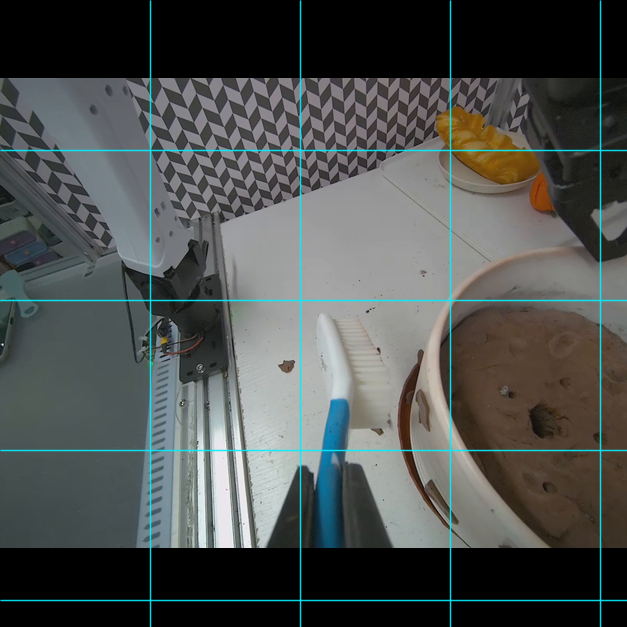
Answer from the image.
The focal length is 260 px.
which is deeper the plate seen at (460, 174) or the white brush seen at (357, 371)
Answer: plate
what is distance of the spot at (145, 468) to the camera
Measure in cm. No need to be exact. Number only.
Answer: 31
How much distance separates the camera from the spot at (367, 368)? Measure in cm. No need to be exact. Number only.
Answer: 12
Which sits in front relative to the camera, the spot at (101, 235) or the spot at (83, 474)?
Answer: spot at (83, 474)
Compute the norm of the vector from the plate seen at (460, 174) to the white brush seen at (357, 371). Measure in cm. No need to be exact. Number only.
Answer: 55
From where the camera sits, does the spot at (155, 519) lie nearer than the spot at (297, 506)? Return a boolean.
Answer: false
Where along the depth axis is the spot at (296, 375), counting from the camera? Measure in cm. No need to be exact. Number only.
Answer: 35
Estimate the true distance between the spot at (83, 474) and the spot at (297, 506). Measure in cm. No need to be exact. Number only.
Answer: 40
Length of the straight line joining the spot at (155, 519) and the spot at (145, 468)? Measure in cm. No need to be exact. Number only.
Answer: 6
